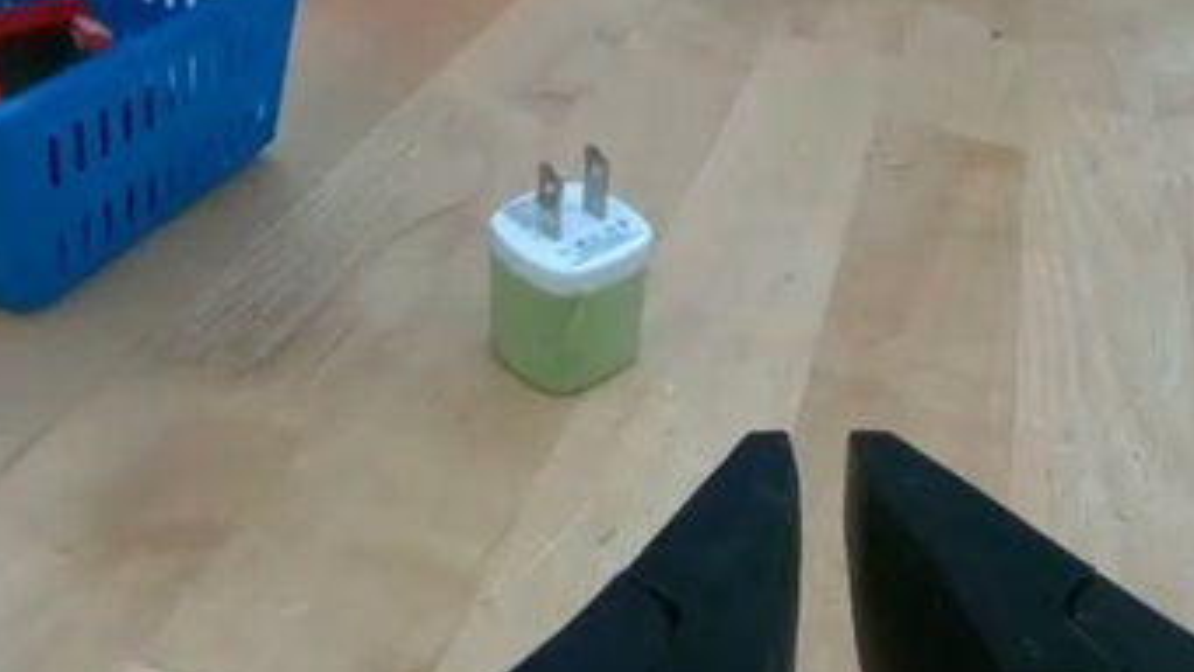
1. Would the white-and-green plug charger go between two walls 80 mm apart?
yes
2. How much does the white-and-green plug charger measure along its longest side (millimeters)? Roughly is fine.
47
